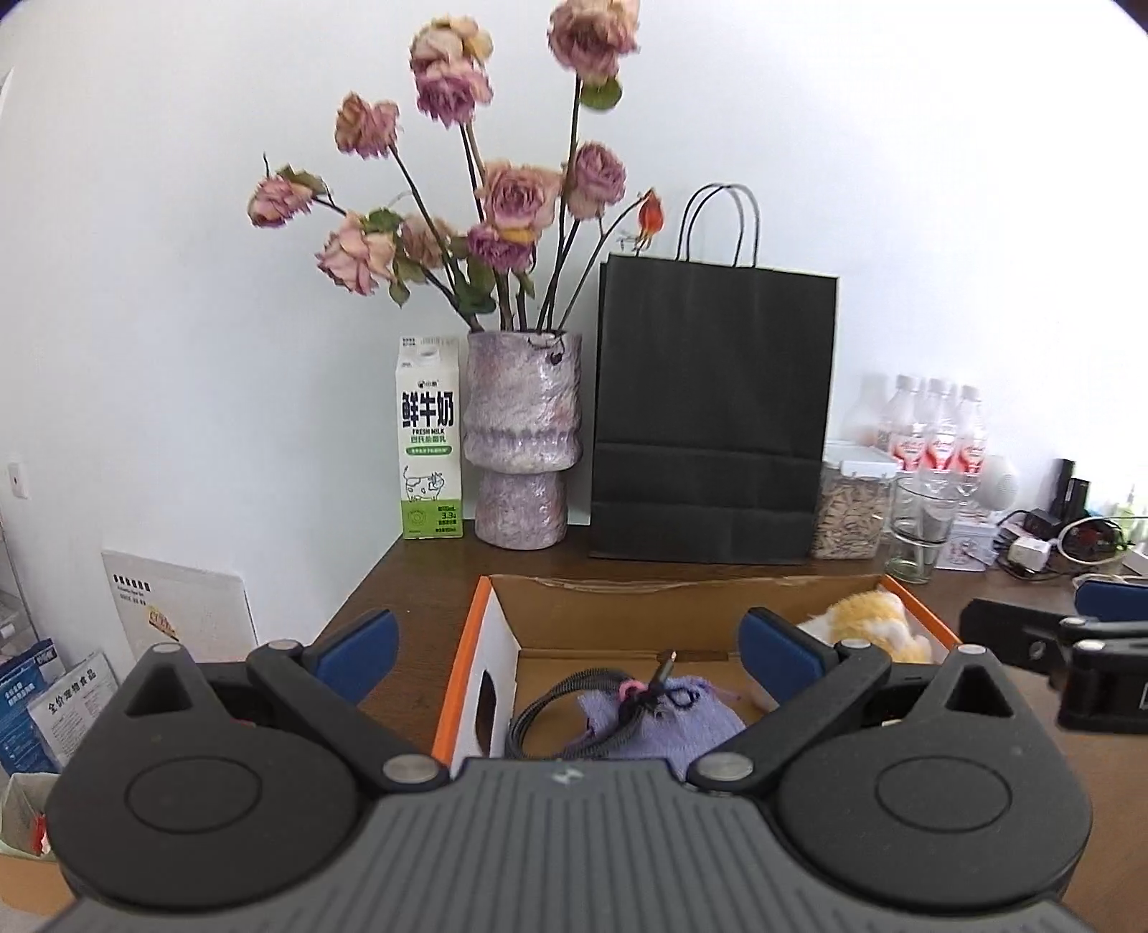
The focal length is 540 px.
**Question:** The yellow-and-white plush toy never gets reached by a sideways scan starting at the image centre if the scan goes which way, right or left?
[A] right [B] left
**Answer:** [B] left

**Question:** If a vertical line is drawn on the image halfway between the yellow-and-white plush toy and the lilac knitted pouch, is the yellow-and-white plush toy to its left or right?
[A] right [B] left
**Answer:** [A] right

